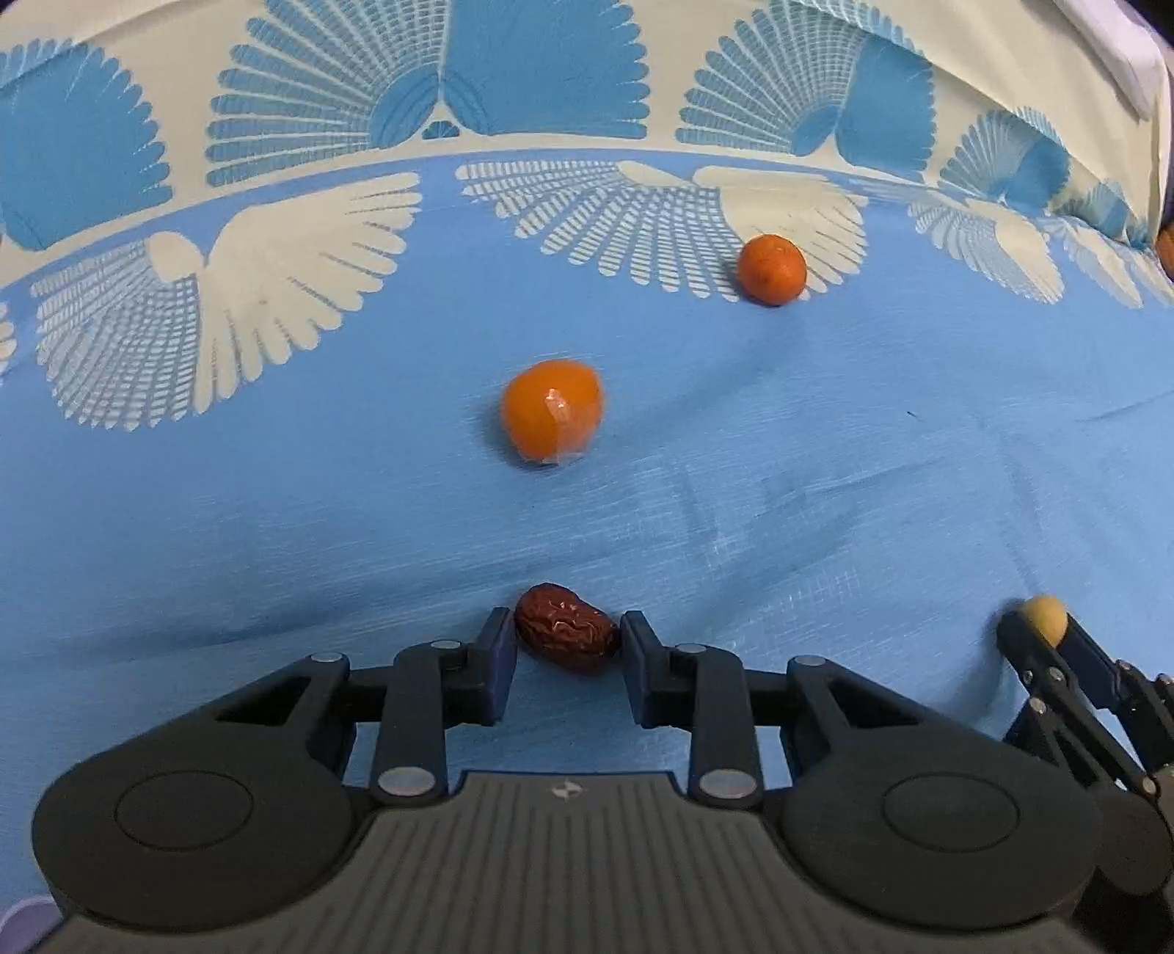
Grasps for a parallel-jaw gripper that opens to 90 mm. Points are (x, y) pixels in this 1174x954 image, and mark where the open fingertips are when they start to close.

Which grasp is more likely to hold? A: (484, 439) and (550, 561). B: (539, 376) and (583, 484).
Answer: B

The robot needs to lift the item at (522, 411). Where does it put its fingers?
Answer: [[497, 386], [612, 466]]

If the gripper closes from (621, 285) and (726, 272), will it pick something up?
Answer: No

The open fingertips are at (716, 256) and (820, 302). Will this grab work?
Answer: Yes

